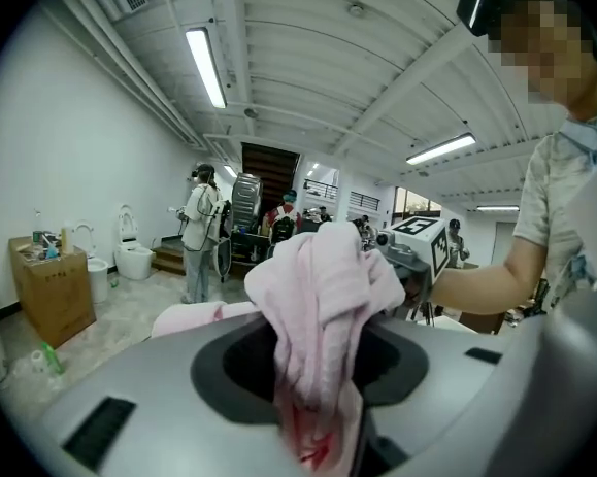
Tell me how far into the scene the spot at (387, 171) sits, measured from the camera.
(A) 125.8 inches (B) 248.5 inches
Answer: (A) 125.8 inches
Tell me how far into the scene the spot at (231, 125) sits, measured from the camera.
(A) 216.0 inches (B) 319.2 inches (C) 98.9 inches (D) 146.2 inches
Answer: (C) 98.9 inches
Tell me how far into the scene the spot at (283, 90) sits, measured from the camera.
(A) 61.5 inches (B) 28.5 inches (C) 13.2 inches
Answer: (A) 61.5 inches
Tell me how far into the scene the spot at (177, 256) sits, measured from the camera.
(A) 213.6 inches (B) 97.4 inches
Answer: (B) 97.4 inches
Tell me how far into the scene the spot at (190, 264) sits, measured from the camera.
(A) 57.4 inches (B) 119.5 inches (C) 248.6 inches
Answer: (A) 57.4 inches
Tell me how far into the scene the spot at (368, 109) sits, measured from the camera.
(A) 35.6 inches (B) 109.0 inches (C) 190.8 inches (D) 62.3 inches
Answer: (D) 62.3 inches
